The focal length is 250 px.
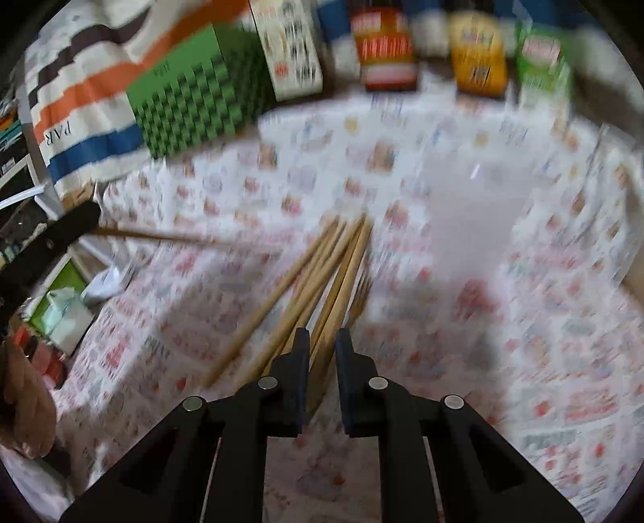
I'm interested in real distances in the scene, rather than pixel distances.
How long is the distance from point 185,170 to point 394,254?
31.1cm

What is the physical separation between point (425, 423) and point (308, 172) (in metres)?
0.270

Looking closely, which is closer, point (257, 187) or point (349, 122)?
point (349, 122)

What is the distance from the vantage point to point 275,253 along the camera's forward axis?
290 mm

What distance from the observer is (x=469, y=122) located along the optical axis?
0.176m

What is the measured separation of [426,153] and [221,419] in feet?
0.875

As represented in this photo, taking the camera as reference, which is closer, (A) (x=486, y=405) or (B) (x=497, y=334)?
(A) (x=486, y=405)

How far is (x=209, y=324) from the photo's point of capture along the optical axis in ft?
0.731

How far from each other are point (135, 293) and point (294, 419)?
0.353m

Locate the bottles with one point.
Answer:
(388,52)

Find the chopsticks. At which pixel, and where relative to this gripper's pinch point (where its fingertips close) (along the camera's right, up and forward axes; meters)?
(322, 281), offset (-0.001, 0.027, 0.106)

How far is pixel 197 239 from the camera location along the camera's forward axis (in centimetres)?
36.4

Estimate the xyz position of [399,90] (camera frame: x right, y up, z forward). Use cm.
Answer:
(8.1, 19.1, 20.1)

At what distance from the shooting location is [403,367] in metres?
0.159

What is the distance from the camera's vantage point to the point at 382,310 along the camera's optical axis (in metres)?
0.201

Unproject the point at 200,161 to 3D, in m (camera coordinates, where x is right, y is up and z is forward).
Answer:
(-0.169, 0.151, 0.288)

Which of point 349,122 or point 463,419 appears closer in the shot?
point 463,419

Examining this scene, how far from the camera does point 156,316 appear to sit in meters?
0.245

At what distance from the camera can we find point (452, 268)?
8.09 inches
